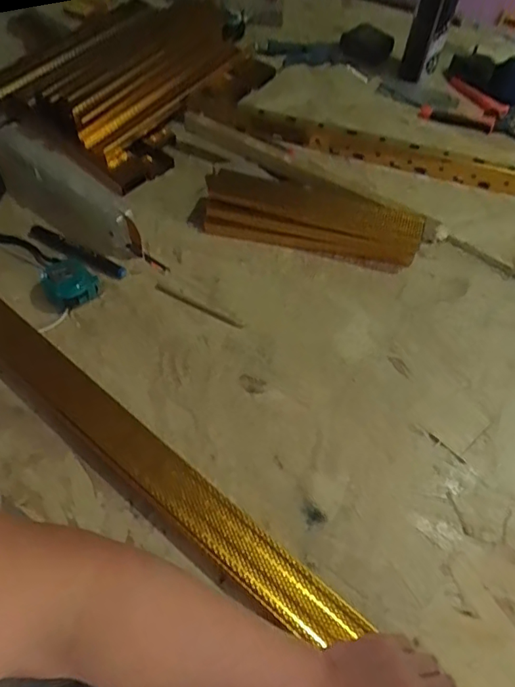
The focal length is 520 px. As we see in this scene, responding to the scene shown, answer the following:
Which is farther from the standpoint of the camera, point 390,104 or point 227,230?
point 390,104

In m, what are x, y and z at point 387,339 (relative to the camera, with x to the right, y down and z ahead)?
(0.166, -0.005, 0.667)

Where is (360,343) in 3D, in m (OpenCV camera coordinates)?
(0.130, 0.000, 0.657)

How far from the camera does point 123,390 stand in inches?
24.33

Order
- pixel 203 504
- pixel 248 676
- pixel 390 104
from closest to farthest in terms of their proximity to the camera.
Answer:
pixel 248 676, pixel 203 504, pixel 390 104

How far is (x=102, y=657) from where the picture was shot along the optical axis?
278 mm

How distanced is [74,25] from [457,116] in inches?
26.59

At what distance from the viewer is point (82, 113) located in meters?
0.76

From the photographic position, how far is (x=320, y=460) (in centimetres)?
58.0

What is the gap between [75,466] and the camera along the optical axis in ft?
1.85

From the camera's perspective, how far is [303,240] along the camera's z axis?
0.75 metres

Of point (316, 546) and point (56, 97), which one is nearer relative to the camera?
point (316, 546)

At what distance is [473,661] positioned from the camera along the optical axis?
478 millimetres

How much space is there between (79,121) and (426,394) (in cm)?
61.1

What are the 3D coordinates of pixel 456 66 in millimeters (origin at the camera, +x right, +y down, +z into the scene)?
(375, -522, 980)

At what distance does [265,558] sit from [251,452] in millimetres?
118

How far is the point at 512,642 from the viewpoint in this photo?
1.606 feet

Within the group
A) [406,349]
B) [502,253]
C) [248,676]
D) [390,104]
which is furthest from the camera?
[390,104]

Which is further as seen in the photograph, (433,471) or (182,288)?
(182,288)

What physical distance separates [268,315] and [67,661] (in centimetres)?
46.1

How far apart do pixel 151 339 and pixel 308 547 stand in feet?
1.00

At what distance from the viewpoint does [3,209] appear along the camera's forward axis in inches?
28.57

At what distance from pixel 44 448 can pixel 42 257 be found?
292 mm
